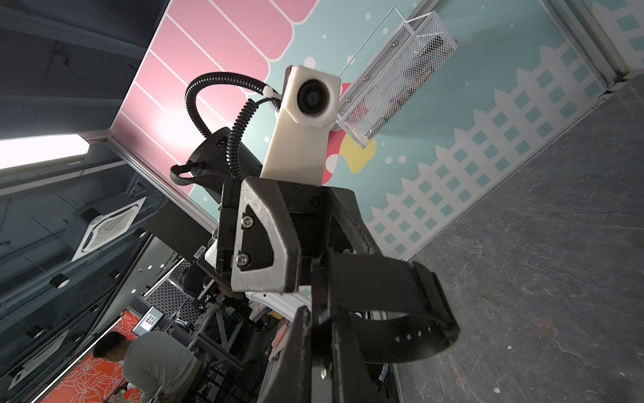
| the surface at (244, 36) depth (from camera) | 60.5 cm |
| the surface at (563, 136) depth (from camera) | 51.0 cm |
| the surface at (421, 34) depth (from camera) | 46.4 cm |
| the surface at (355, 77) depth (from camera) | 59.6 cm |
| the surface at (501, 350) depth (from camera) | 34.8 cm |
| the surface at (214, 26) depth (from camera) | 60.6 cm |
